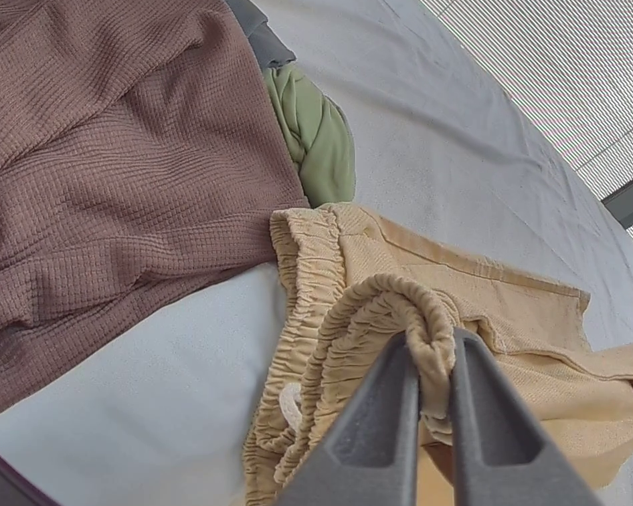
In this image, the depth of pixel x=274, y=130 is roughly 0.22 m.
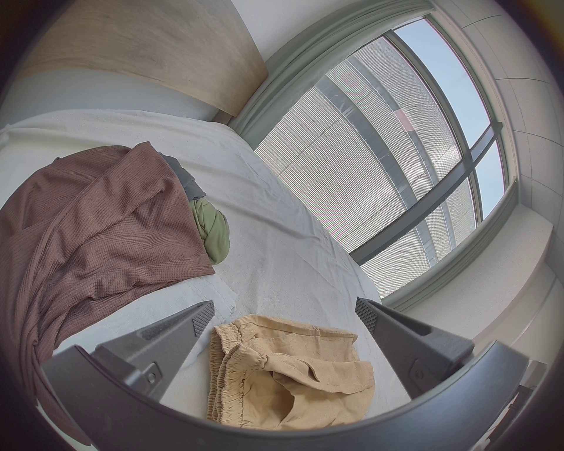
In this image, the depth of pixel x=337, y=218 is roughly 1.28 m.
